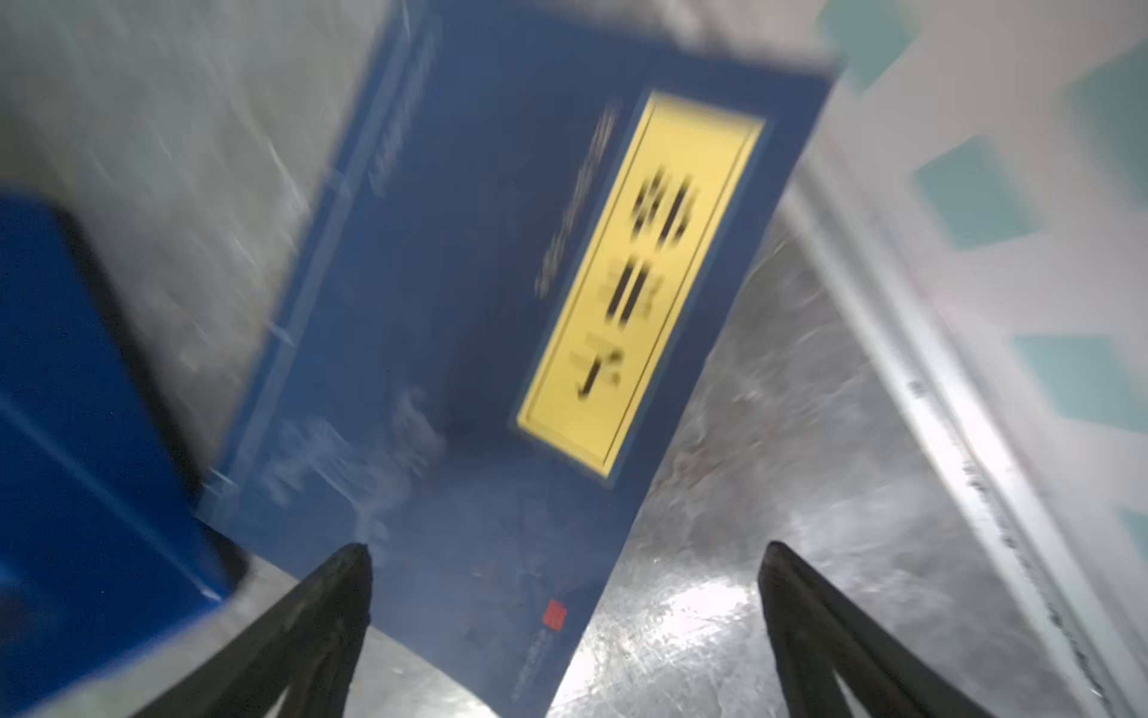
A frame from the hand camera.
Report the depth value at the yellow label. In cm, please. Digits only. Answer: 10.6
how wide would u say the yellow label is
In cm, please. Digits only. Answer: 3.0
